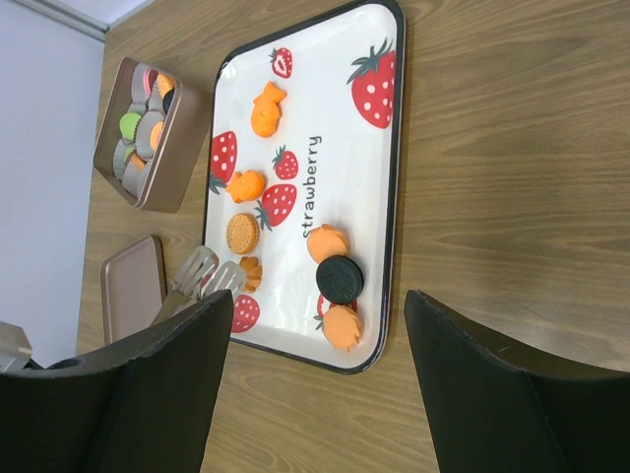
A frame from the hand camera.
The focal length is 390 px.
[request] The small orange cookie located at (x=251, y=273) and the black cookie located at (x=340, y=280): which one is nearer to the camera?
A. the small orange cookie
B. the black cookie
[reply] B.
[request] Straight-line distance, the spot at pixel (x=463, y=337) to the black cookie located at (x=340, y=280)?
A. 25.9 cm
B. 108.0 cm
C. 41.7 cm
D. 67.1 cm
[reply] A.
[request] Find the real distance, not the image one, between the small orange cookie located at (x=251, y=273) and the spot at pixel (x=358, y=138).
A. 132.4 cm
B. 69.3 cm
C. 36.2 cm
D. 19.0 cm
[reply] D.
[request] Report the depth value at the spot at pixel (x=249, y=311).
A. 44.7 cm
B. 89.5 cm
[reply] A.
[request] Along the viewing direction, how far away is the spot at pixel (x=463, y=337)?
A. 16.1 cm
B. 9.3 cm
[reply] B.
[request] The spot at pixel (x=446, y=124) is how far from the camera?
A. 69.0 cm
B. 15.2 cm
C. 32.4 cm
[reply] C.
